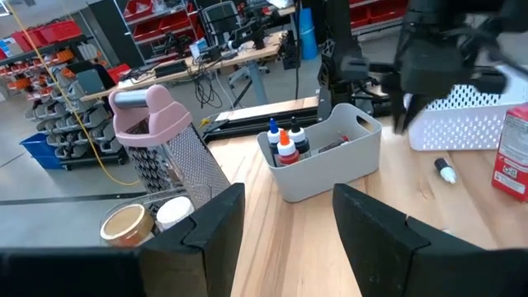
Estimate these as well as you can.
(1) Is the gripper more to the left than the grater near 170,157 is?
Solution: no
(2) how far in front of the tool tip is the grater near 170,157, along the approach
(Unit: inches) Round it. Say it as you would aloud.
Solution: ten inches
